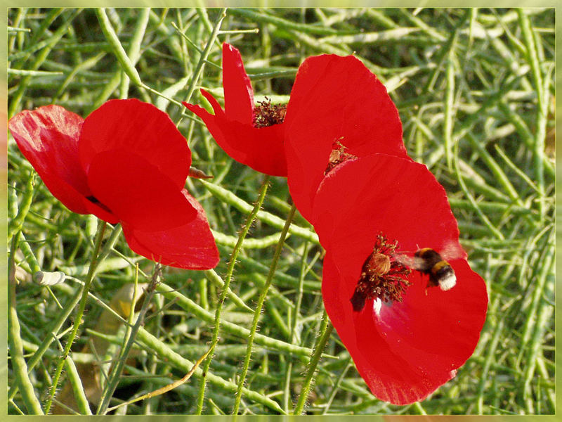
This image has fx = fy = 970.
The estimated width of the bumblebee located at <431, 267> is 1cm.
The longest side of the red poppy flower located at <390, 280> is approximately 7cm.
The maximum extent of the bumblebee located at <431, 267> is roughly 2cm.
